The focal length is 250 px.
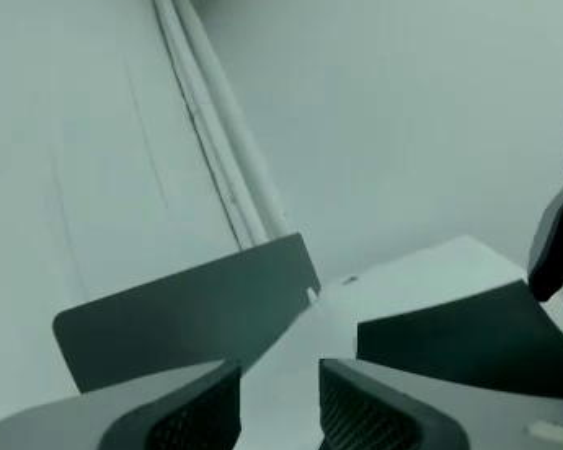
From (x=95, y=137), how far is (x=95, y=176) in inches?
4.46

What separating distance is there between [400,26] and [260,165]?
923mm

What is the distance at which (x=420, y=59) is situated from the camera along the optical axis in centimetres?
89.6

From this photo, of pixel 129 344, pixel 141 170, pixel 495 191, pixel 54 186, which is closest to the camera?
pixel 129 344

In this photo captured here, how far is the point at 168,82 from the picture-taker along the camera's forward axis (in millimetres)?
825

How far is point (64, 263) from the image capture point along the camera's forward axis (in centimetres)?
35.1

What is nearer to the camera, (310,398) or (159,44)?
(310,398)

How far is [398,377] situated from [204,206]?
0.738 meters

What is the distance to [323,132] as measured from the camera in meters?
1.086

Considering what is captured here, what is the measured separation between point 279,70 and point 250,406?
4.416 feet

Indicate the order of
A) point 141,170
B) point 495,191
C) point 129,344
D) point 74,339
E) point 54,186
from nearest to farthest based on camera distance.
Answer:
point 74,339
point 129,344
point 54,186
point 141,170
point 495,191

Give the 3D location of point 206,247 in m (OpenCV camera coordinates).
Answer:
(-0.217, 0.062, 0.689)

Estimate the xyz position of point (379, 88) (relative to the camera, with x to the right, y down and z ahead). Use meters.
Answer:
(0.428, -0.602, 0.977)

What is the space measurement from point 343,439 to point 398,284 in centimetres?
67.4

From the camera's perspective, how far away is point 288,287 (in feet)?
2.377

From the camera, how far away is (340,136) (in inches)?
41.73

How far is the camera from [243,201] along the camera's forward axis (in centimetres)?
80.0

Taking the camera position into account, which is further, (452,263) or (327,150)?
(327,150)

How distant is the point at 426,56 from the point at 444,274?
942 mm

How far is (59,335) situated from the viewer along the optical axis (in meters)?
0.221

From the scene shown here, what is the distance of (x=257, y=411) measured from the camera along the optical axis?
31.8cm

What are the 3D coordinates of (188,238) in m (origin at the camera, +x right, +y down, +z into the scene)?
(-0.254, 0.036, 0.643)
